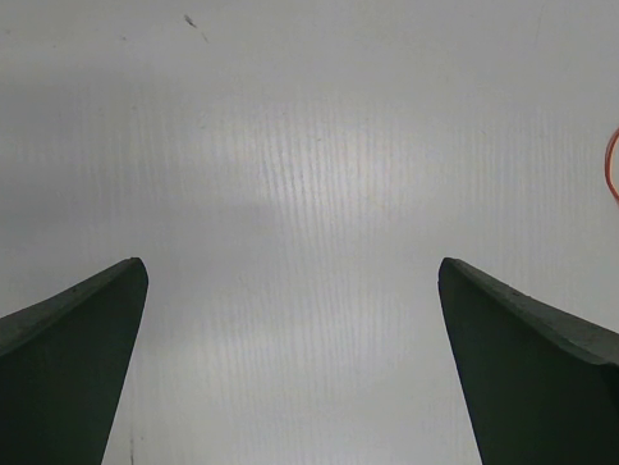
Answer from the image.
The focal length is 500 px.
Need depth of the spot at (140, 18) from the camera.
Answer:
About 9.3 inches.
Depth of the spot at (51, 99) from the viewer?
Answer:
About 9.1 inches.
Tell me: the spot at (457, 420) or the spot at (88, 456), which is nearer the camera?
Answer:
The spot at (88, 456).
